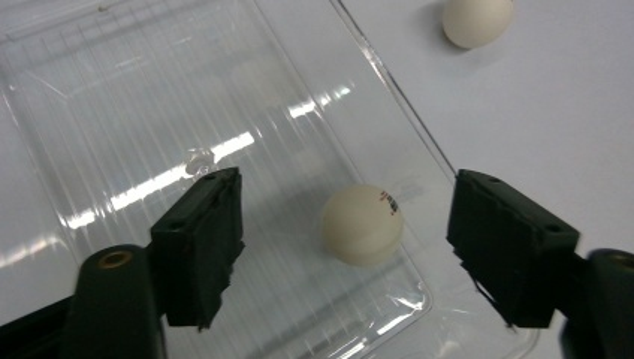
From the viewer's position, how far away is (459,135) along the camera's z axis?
0.203 m

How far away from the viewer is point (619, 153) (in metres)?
0.214

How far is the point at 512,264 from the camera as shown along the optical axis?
0.075 meters

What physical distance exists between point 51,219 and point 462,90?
0.249m

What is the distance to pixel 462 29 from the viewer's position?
194 mm

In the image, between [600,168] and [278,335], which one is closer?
[278,335]

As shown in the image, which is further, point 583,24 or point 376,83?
point 583,24

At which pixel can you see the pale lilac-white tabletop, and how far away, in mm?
(561, 112), 215 mm

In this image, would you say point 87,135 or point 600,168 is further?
point 600,168

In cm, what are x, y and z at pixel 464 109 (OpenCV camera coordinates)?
(9.6, -4.4, 20.7)

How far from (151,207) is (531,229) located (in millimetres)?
169

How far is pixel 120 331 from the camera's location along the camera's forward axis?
0.049m

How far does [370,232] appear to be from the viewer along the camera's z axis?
151mm

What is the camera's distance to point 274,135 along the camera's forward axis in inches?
7.43

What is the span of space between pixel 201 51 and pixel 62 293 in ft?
0.492

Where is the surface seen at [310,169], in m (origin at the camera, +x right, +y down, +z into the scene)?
(-0.003, -0.005, 0.187)

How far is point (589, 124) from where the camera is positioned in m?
0.216

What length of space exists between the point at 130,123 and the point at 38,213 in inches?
2.55
